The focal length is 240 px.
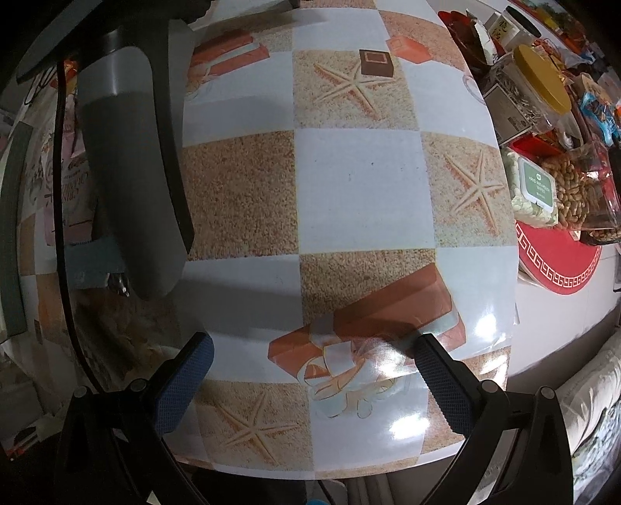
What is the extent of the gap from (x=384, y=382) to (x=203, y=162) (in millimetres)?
158

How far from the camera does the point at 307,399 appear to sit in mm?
122

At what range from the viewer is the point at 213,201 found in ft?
0.373

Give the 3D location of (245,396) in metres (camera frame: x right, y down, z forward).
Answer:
(-0.038, 0.076, 0.122)

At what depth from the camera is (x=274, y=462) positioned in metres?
0.126

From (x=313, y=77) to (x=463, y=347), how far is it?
18.6 centimetres

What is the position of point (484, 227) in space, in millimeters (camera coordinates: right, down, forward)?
(104, -23, 116)

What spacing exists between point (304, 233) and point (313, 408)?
0.325 feet

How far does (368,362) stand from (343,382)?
0.059 feet

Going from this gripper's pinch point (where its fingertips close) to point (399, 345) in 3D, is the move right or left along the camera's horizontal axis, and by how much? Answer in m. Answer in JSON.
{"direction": "right", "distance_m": 0.047}

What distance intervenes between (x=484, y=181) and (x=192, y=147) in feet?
0.572

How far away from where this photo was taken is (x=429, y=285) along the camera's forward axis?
118 mm

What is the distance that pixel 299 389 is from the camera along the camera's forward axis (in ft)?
0.398

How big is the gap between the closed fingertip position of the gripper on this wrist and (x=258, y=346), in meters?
0.031

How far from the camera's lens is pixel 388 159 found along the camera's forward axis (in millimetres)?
113

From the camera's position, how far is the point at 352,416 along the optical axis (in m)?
0.123

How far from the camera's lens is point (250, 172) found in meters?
0.113

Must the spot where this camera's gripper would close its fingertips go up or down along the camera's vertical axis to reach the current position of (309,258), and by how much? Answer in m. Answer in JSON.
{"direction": "up", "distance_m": 0.040}

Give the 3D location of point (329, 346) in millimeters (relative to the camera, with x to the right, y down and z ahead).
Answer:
(9, 42, 120)

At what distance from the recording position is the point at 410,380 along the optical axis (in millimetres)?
122

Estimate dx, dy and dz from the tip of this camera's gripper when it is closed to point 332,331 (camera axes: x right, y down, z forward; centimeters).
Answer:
(1.0, -0.3, -1.0)

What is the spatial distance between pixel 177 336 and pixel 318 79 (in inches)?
6.70
